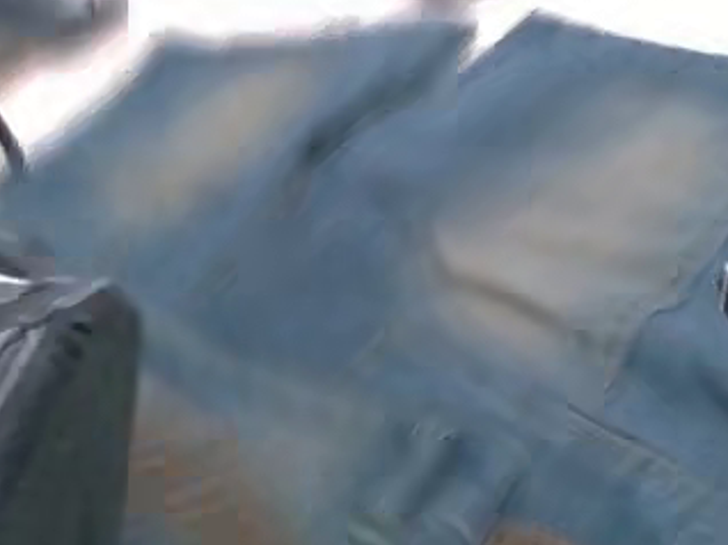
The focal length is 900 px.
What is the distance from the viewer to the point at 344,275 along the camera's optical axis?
412 mm

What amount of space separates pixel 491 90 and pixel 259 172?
0.14m

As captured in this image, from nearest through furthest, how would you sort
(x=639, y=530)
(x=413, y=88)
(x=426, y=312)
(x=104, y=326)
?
(x=104, y=326)
(x=639, y=530)
(x=426, y=312)
(x=413, y=88)

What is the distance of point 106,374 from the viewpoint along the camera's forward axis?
8.6cm

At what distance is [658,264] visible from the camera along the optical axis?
0.35 m

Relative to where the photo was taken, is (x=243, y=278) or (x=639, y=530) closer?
(x=639, y=530)

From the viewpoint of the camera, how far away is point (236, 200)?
19.29 inches

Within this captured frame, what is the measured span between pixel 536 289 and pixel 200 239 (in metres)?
0.19

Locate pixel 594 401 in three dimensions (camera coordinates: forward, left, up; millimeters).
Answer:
(306, -79, -44)

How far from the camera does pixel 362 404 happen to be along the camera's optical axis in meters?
0.34

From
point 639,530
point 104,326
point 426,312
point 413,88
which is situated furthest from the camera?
point 413,88

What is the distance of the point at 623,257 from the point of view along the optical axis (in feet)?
1.19

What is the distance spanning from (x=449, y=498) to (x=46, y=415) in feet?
0.78

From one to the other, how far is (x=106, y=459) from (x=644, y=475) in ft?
0.74

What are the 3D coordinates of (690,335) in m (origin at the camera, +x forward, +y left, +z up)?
(0.315, -0.115, -0.022)

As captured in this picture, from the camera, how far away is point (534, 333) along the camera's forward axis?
343mm

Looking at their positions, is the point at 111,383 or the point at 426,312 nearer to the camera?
the point at 111,383

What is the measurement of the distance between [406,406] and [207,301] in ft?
0.45

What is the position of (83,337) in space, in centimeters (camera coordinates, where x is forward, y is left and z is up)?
(8.0, 2.5, -0.6)

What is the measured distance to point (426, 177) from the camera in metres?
0.45

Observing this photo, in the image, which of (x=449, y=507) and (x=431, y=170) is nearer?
(x=449, y=507)

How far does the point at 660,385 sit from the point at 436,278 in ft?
0.39

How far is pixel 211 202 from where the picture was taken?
498mm
